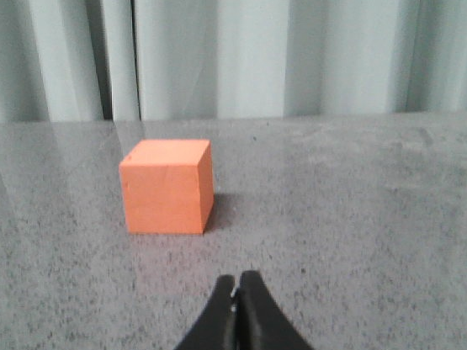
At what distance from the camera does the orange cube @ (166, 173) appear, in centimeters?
31.1 cm, roughly.

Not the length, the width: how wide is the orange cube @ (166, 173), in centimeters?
The orange cube @ (166, 173): about 7.5 cm.

